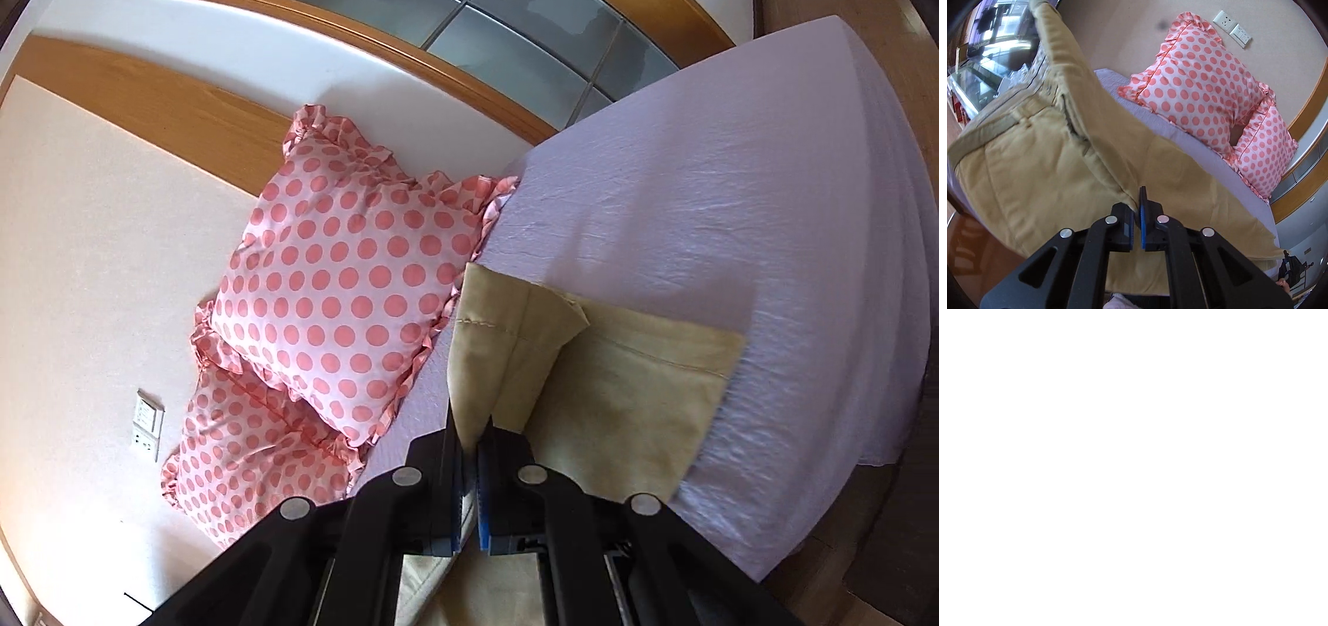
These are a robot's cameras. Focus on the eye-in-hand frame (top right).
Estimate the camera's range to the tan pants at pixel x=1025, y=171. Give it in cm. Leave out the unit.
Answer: 11.4
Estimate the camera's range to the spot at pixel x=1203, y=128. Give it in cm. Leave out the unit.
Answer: 41.9
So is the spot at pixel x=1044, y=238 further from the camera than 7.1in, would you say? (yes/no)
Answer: no
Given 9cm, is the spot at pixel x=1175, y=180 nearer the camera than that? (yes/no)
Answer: no
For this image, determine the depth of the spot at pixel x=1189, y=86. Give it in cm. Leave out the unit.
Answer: 37.8
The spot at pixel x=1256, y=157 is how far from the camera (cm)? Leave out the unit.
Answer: 45.4
